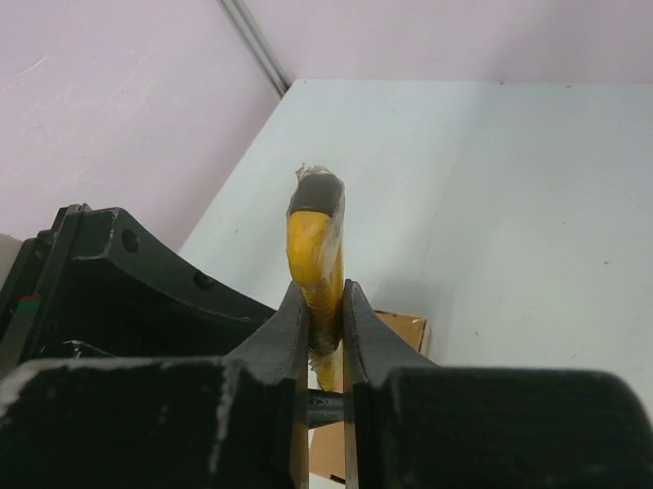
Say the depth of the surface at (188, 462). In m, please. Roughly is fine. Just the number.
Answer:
0.03
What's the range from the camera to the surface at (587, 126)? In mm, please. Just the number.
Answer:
523
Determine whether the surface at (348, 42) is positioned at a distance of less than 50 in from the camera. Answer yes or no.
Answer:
Yes.
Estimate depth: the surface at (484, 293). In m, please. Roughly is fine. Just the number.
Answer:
0.47
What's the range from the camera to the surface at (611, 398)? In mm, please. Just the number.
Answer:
32
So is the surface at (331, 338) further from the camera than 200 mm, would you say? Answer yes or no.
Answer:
No.
